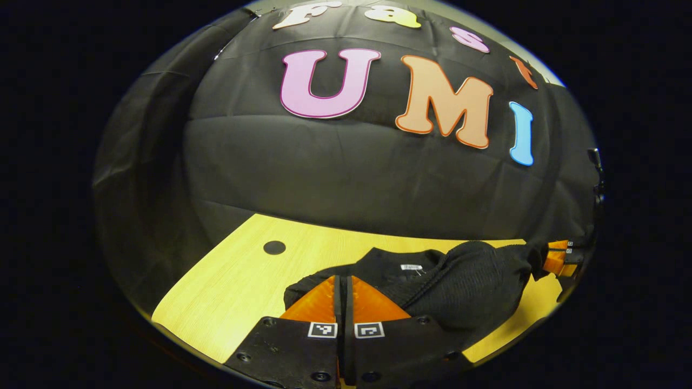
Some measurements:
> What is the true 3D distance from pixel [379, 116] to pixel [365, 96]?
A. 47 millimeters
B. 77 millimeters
B
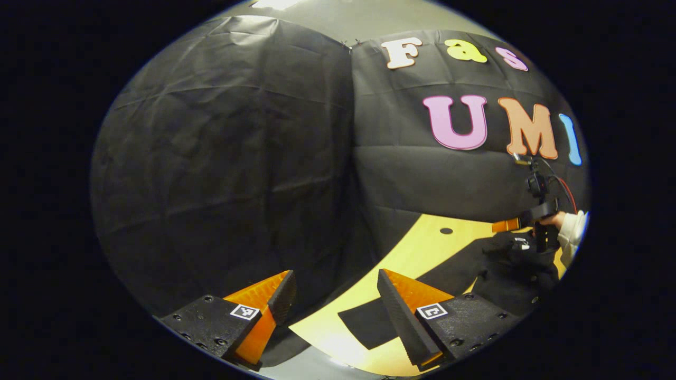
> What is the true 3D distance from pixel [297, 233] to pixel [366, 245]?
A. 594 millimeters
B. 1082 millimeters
A
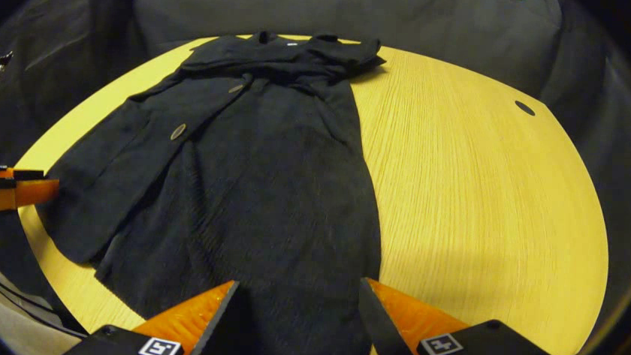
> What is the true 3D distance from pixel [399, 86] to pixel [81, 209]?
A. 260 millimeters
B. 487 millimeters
B
